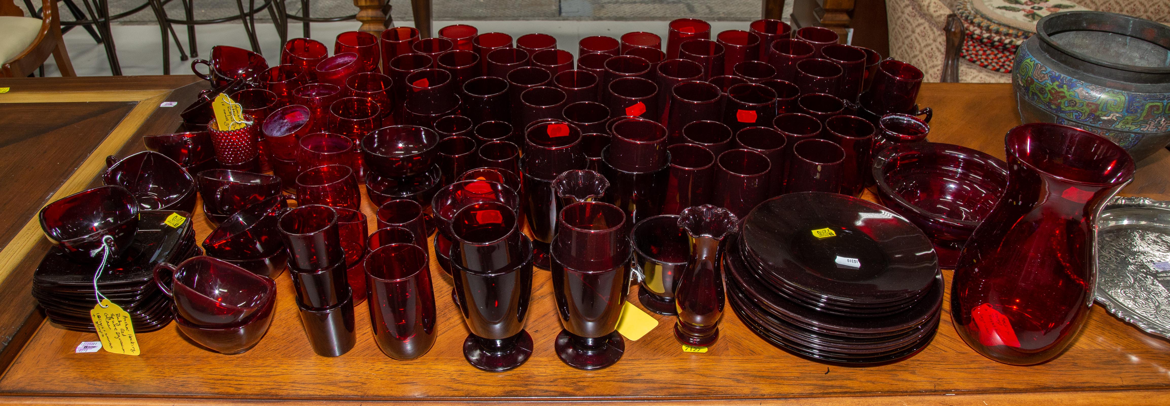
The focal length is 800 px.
Input: How far does the camera sit from the ruffled red glass vase at [1038, 244], in centimeters?
Output: 80.3 centimetres.
Input: If I'm looking through this camera, how far away is the red glass bowl at [940, 190], in centimeters?
Output: 106.4 centimetres.
Input: The point at [909, 174] or the point at [965, 327], which one's closer?
Output: The point at [965, 327].
Input: If I'm looking through this camera, how far away is the point at [643, 153], in centimeters?
Output: 91.1 centimetres.
Input: Distance of the point at [781, 295] from camera < 120 centimetres? Answer yes or no.
Output: Yes.
